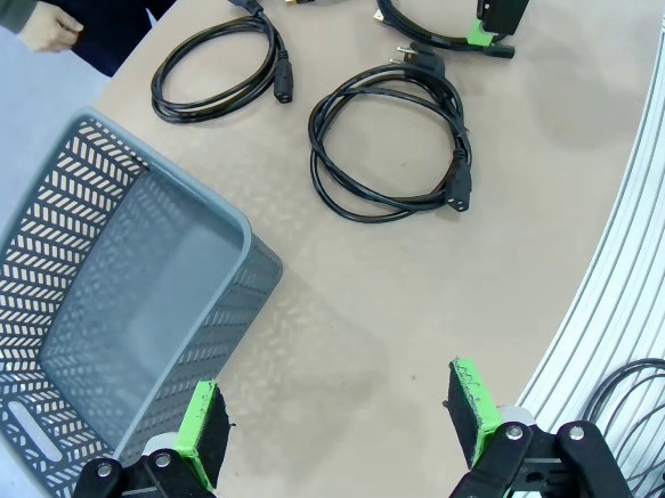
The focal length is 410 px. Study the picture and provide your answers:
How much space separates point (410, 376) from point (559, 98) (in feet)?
1.07

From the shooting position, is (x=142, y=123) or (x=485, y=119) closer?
(x=485, y=119)

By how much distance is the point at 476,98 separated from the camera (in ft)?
1.27

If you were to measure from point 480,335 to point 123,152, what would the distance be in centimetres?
38.1

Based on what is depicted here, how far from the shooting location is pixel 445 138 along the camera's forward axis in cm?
38.5

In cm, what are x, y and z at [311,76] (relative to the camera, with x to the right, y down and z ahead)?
(-2.2, -18.4, 41.6)

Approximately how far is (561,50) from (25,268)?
622 millimetres

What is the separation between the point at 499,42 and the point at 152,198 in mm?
416

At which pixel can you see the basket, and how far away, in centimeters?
[107,315], 39.7 centimeters

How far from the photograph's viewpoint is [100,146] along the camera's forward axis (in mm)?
343

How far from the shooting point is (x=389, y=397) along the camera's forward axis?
1.151ft

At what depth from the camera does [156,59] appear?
0.45 meters

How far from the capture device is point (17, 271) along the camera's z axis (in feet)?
1.06

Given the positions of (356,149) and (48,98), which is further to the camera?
(48,98)

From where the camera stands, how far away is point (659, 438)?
417mm

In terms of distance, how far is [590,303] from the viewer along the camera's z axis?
468mm

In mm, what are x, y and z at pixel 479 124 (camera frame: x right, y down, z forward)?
(147, -124, 382)

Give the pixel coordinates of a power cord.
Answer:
[316,155]

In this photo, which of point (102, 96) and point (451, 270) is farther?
point (102, 96)
